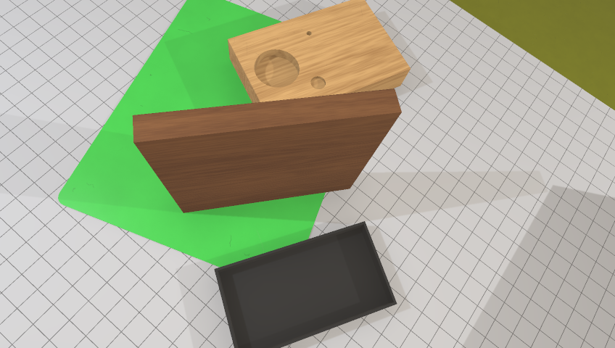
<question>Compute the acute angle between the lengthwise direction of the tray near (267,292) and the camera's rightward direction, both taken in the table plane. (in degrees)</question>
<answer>19</answer>
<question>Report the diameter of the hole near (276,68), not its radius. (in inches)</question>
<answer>2.0</answer>
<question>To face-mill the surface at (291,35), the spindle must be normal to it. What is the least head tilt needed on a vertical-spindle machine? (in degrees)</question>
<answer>0</answer>
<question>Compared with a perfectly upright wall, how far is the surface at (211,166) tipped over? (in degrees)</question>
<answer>0</answer>
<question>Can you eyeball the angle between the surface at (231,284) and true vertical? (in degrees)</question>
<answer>90</answer>
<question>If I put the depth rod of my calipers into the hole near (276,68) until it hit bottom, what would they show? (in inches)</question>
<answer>0.5</answer>
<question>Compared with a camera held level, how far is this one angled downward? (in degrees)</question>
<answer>68</answer>
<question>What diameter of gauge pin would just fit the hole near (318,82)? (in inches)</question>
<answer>0.7</answer>
